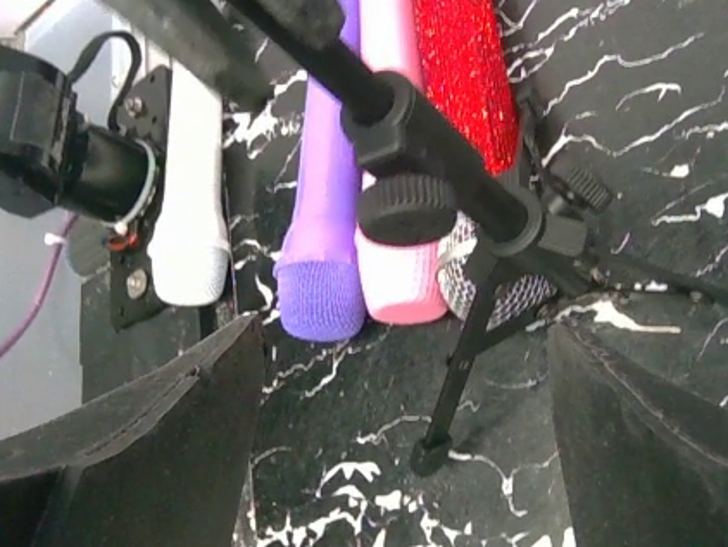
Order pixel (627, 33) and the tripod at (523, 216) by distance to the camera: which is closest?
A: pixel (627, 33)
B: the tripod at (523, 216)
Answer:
B
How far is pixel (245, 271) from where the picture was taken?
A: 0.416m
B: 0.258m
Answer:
A
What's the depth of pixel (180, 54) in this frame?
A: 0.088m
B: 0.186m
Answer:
A
